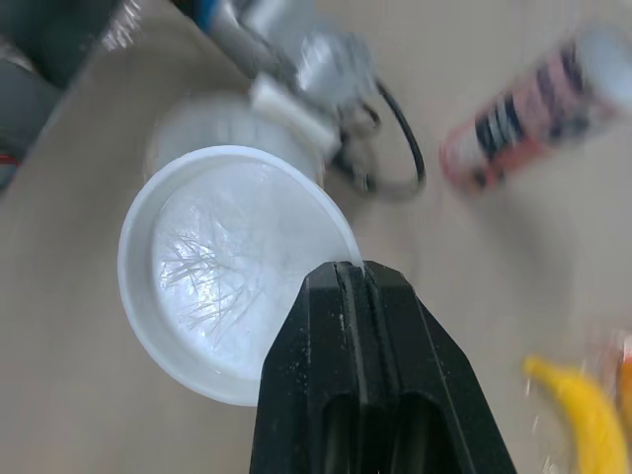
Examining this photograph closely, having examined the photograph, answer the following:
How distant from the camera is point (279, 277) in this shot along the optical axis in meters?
0.112

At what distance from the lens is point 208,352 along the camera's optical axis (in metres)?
0.111

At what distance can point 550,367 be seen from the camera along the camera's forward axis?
33.4 cm

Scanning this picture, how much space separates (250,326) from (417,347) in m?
0.061

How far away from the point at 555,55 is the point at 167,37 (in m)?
0.272

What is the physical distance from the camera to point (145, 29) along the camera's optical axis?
0.919 feet

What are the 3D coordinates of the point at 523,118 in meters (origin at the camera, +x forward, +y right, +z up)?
(0.276, 0.150, 0.087)

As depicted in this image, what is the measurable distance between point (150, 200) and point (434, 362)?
3.29 inches

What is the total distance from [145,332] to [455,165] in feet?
1.005

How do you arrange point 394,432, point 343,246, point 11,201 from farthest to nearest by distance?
point 11,201 > point 343,246 > point 394,432

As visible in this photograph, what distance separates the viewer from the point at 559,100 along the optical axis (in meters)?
0.250

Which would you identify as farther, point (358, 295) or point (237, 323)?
point (237, 323)

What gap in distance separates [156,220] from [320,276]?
0.183 feet

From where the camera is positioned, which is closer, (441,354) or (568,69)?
(441,354)

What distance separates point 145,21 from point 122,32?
0.019 m

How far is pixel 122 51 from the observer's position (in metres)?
0.271

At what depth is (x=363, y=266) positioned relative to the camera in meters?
0.089

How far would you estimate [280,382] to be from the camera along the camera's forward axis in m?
0.059

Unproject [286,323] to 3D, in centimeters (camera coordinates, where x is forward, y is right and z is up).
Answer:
(6.8, -0.5, -1.5)

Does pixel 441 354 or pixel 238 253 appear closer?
pixel 441 354

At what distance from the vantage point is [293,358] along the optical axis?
0.062m

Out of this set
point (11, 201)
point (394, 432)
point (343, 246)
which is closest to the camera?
point (394, 432)

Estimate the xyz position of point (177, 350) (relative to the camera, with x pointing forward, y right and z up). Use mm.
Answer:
(110, -40, -32)
